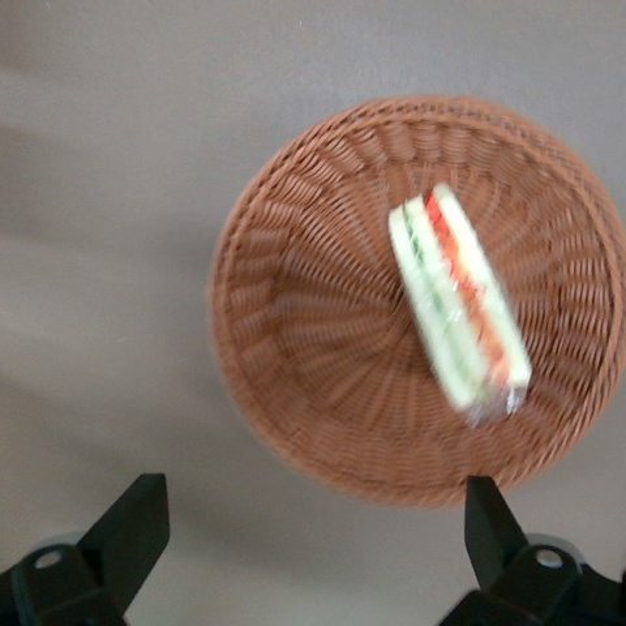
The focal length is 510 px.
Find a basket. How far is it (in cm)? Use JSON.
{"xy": [324, 361], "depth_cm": 40.7}
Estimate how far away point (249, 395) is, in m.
0.381
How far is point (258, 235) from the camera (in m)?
0.360
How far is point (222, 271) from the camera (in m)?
0.352
